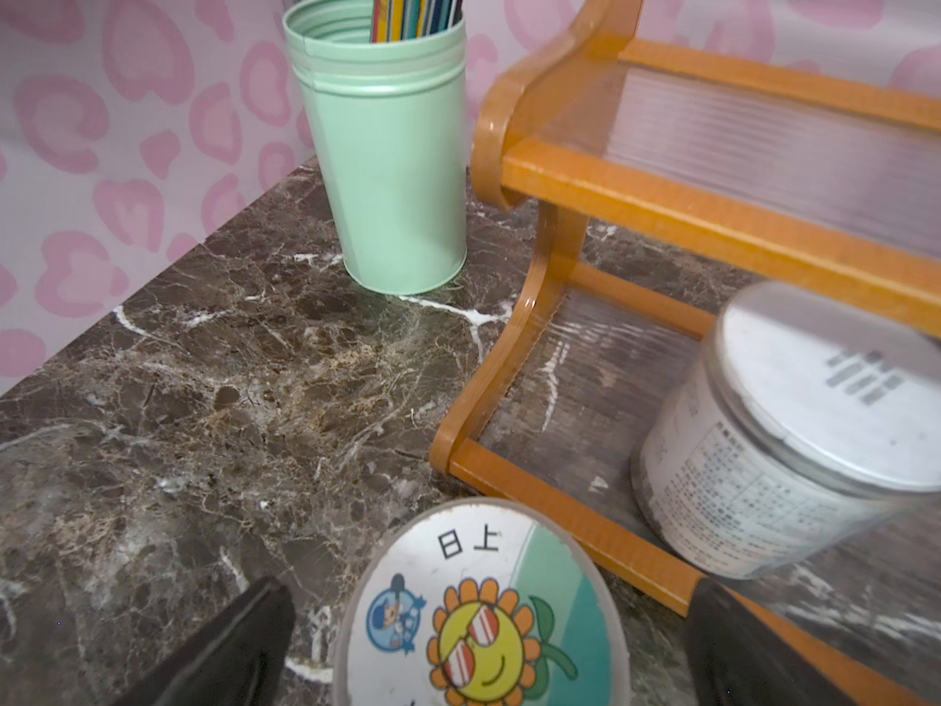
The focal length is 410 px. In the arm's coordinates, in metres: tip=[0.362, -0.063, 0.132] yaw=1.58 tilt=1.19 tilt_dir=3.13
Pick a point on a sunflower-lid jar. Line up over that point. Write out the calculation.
Sunflower-lid jar: at (476, 642)
Spot straight below the gripper: (479, 627)
Offset right in the picture ≈ -0.001 m
Offset up in the picture ≈ -0.003 m
Picture right, in the arm's axes = (cos(yaw), sin(yaw)) = (cos(1.58), sin(1.58)) = (-0.009, 1.000)
Picture up, in the arm's axes = (-sin(yaw), cos(yaw)) = (-1.000, -0.009)
Move = offset right × picture right + offset up × picture up = -0.001 × (-0.009, 1.000) + (-0.003) × (-1.000, -0.009) = (0.003, -0.001) m
Target = tip + move = (0.362, -0.063) + (0.003, -0.001) = (0.365, -0.064) m
Length of the move = √(0.003² + (-0.001)²) = 0.003 m
Lined up to begin with (within 0.02 m)? 0.003 < 0.02, so yes
